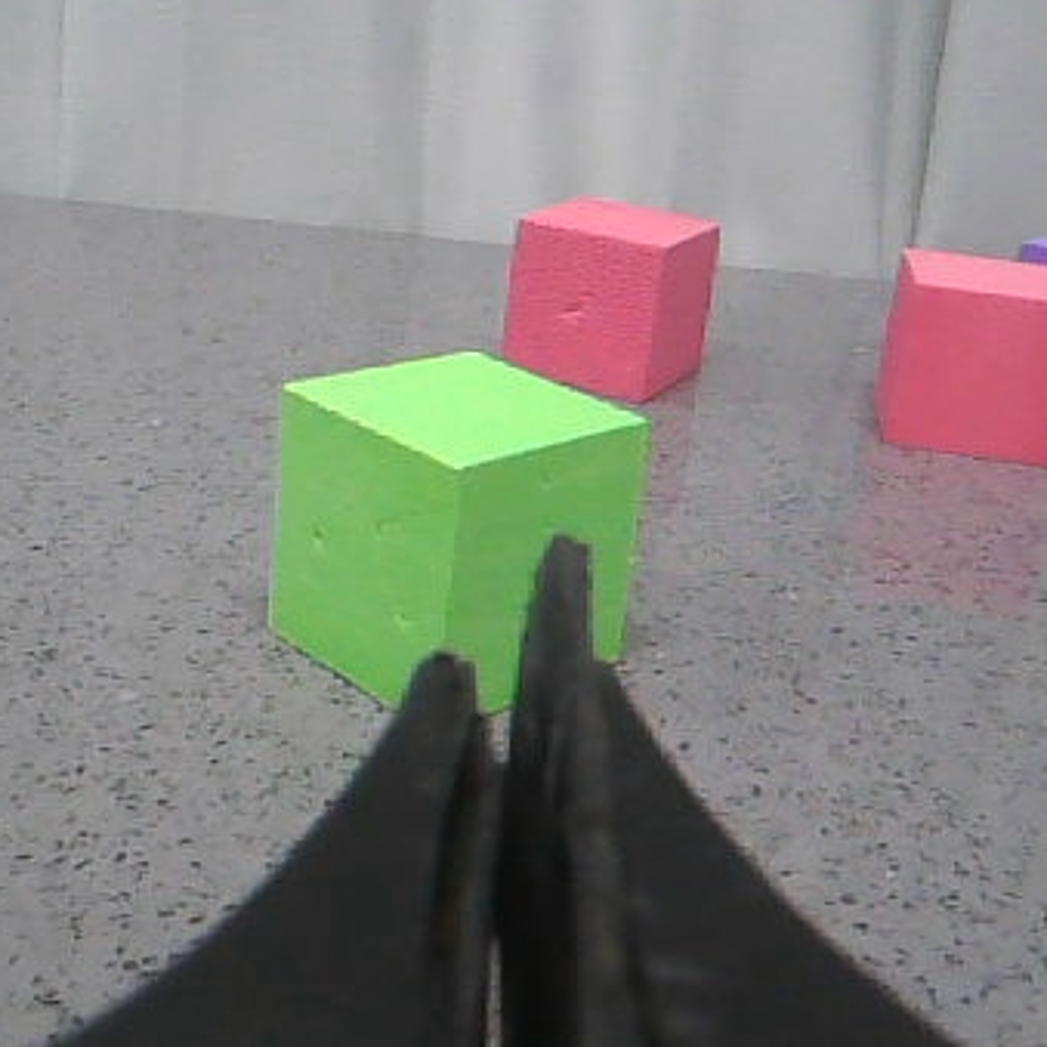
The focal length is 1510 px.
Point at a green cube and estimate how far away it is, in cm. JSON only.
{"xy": [437, 474], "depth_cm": 30.6}
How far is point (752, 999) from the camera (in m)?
0.07
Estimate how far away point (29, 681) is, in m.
0.33
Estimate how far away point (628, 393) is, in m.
0.55
